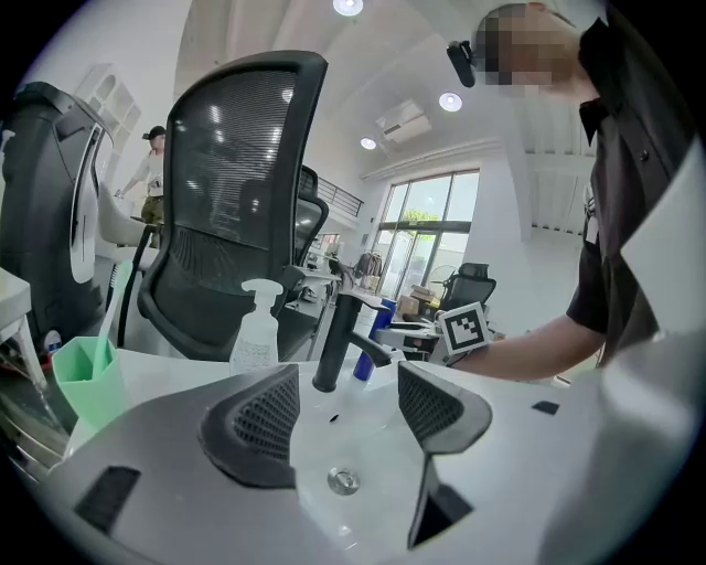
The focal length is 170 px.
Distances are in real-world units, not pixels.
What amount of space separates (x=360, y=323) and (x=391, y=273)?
3333mm

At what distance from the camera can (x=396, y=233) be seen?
5408 millimetres

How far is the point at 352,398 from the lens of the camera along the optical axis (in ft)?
0.860

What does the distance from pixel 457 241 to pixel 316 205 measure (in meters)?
4.149

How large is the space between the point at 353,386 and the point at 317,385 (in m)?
0.078

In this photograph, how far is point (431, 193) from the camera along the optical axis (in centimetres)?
448.3

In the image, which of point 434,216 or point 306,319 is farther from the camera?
point 434,216

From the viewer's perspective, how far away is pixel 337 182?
223.14 inches

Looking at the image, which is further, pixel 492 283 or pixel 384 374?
pixel 492 283

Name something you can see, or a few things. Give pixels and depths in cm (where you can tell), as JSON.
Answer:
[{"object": "faucet", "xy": [337, 342], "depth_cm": 25.0}, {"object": "drain", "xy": [343, 480]}]

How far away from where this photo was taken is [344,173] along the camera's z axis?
5.663m

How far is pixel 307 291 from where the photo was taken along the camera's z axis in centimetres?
252.5

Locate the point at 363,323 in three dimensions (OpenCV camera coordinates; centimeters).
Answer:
(21.9, 59.9, 239.3)

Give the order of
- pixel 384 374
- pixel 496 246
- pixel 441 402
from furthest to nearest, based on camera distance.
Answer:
1. pixel 496 246
2. pixel 384 374
3. pixel 441 402

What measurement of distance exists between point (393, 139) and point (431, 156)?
1.390 meters

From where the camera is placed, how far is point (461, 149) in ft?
10.298

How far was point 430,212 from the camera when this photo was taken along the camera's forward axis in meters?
4.424

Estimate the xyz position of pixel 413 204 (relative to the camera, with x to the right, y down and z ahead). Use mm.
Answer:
(2130, -2590, 5003)
